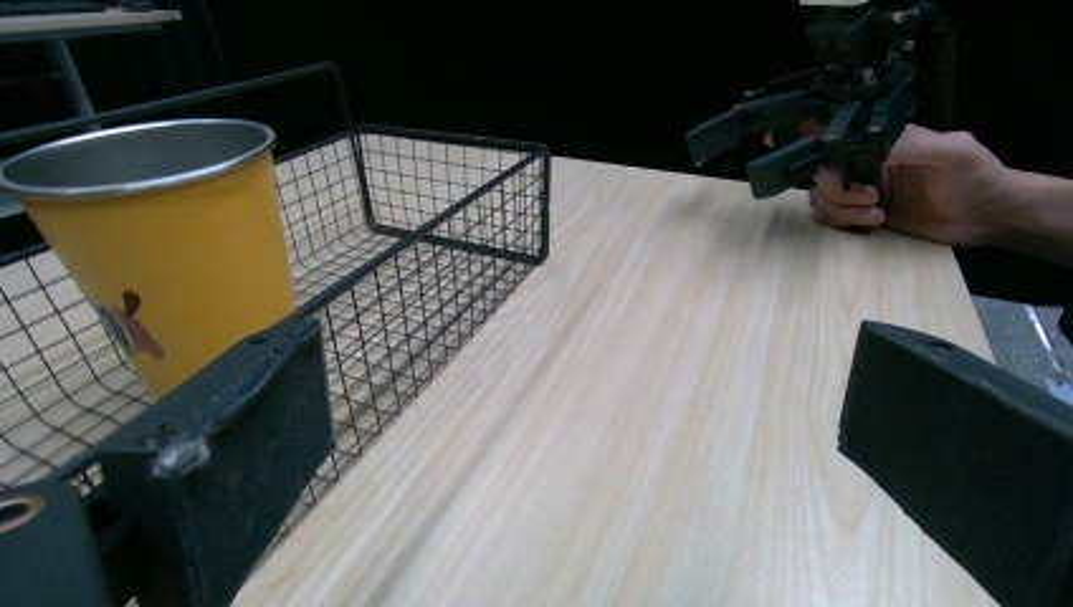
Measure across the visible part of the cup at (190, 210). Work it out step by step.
Physical size ≈ 7.5 cm
Endpoints: (77, 283), (273, 158)
Size in the image = sqrt((273 - 77)^2 + (283 - 158)^2) = 232 px
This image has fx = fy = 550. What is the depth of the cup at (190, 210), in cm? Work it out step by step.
Distance = focal length * physical size / size in the image = 550 * 7.5 / 232 = 17.8 cm
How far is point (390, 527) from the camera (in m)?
0.197
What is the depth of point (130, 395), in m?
0.256
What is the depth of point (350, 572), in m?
0.182
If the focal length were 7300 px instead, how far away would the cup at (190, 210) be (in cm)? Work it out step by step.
Distance = focal length * physical size / size in the image = 7300 * 7.5 / 232 = 236.0 cm
